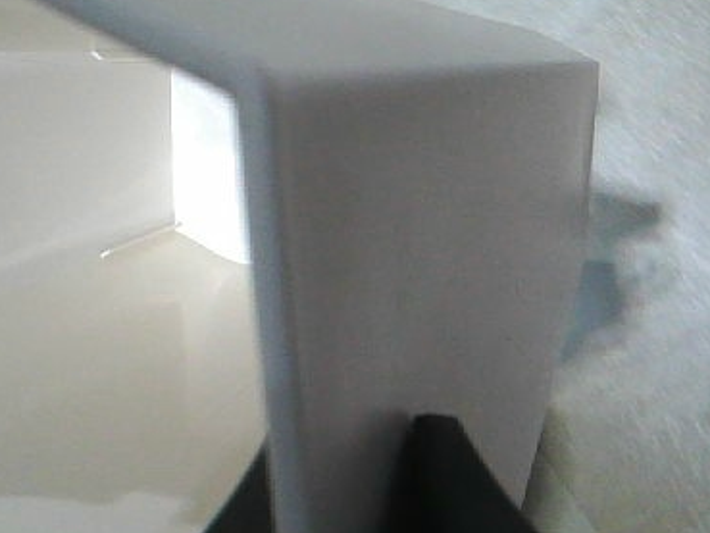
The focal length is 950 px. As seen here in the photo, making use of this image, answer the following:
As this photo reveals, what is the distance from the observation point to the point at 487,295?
0.14m

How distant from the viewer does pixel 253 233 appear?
72mm

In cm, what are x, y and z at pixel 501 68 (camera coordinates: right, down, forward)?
(2.2, -2.9, 14.0)

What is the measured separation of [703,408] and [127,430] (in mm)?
555

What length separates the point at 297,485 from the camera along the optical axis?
94mm

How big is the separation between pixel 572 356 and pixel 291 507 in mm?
741

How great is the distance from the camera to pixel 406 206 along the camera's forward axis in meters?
0.10

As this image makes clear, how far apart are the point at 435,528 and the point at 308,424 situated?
0.02 metres

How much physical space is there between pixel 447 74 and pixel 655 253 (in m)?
0.72

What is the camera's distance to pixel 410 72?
9.5cm

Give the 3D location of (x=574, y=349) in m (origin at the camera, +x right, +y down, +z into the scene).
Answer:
(0.186, 0.070, 0.806)

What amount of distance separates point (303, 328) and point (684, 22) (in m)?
0.78

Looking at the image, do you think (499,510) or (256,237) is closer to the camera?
(256,237)

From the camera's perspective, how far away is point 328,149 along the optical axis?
3.04 inches

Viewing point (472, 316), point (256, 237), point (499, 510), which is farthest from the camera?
point (472, 316)

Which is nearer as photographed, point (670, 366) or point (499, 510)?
point (499, 510)

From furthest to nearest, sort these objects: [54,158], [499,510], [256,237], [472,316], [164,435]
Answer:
1. [54,158]
2. [164,435]
3. [472,316]
4. [499,510]
5. [256,237]

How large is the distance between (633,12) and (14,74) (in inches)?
21.33

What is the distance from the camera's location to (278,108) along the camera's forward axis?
0.221ft

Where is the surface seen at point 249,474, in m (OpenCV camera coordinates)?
(-0.011, 0.022, 0.101)

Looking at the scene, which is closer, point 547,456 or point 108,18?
point 108,18

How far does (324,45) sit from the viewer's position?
0.09m

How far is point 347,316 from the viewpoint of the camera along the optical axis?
3.39 inches
